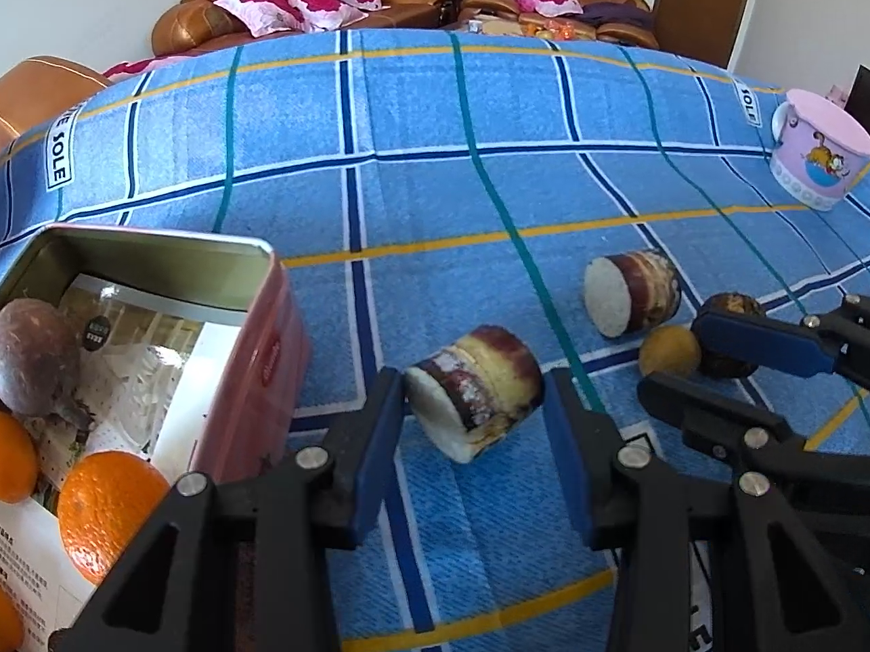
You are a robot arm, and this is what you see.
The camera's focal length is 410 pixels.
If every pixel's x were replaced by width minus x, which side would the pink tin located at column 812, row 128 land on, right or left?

Left.

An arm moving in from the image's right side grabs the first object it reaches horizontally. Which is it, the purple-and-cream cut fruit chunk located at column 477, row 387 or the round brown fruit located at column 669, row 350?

The round brown fruit.

